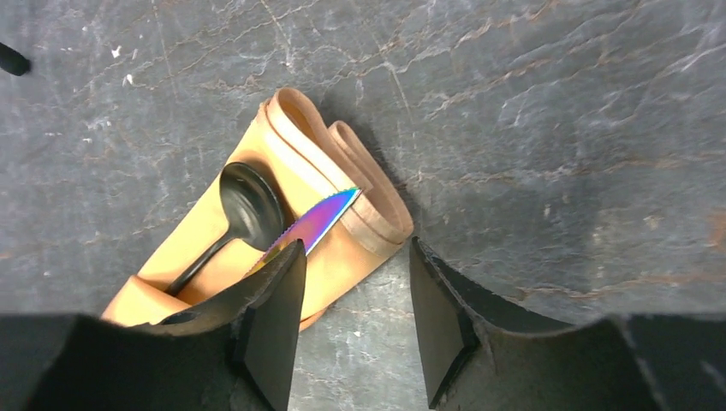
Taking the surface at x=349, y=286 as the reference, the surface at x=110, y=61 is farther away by 9.4 cm.
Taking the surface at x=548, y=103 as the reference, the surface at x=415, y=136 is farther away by 2.6 cm.
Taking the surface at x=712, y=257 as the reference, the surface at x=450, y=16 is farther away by 3.3 cm.
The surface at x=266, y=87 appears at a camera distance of 20.2 cm.
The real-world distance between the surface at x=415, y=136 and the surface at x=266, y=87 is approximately 9.1 cm.
